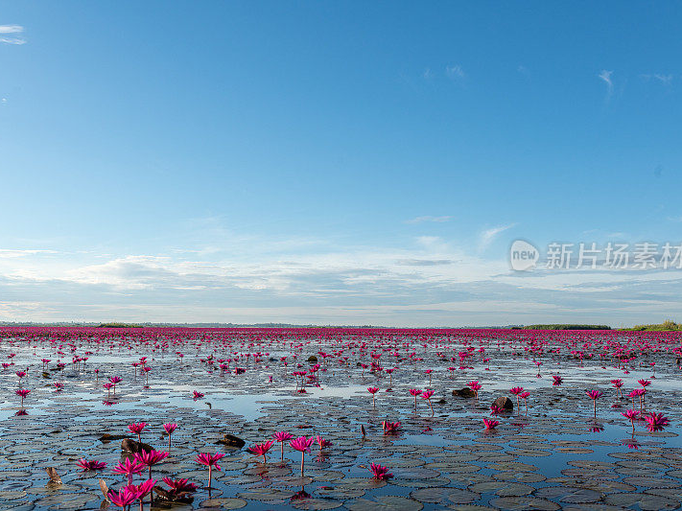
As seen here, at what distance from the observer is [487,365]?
846 inches

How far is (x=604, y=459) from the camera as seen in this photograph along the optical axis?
6.75m

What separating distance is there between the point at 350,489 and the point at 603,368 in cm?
1853

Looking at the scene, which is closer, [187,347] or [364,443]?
[364,443]

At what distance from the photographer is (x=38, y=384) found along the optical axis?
14623 mm

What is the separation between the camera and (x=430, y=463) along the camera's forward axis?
655 cm

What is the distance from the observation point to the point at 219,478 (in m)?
5.89

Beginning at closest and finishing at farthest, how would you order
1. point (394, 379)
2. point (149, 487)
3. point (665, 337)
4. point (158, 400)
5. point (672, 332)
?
point (149, 487), point (158, 400), point (394, 379), point (665, 337), point (672, 332)

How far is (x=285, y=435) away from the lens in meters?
6.58

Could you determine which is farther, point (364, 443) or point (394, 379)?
point (394, 379)

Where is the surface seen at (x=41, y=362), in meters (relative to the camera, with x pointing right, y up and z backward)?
(-12.46, -4.48, -21.85)

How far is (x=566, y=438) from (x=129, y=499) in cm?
645

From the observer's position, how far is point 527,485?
5641mm

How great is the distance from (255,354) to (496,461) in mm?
20466

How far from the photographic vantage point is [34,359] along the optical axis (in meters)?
24.0

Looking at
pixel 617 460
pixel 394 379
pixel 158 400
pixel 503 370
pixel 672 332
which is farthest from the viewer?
pixel 672 332

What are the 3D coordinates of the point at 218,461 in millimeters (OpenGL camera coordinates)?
(-1524, -2563, -6522)

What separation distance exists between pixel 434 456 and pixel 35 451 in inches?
210

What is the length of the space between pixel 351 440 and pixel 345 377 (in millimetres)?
9264

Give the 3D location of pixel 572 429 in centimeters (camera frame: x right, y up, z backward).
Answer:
(381, -288, -868)

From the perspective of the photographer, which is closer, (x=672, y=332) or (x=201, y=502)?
(x=201, y=502)

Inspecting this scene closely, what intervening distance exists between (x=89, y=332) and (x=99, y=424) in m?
54.6

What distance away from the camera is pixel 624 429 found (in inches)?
343
